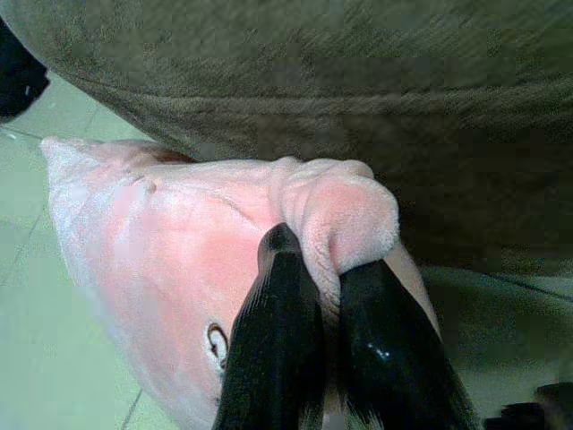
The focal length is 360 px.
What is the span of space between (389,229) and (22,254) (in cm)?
97.4

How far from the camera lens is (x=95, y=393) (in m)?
0.542

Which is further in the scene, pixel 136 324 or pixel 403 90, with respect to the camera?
pixel 136 324

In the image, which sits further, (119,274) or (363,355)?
(119,274)

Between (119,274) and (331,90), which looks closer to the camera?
(331,90)

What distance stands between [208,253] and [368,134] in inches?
2.73

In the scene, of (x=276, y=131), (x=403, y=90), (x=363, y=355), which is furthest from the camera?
(x=276, y=131)

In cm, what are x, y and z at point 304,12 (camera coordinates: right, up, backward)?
(0.5, 5.4, -9.7)

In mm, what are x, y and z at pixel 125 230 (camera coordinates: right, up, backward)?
(-75, -9, -167)

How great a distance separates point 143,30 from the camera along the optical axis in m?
0.134

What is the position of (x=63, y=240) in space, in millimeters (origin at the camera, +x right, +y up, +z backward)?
(-133, -17, -213)

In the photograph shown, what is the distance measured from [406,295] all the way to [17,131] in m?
1.410

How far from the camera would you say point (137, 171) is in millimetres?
191

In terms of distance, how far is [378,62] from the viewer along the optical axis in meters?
0.099

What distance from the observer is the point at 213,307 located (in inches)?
4.58

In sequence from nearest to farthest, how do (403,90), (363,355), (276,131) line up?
(363,355) < (403,90) < (276,131)

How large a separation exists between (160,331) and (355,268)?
108 millimetres

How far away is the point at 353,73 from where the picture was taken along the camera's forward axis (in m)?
0.103

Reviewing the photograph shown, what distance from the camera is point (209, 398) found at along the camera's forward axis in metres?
0.123

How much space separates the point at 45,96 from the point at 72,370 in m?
0.936

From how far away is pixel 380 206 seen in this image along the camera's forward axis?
0.238 ft

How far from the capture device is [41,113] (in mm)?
1098
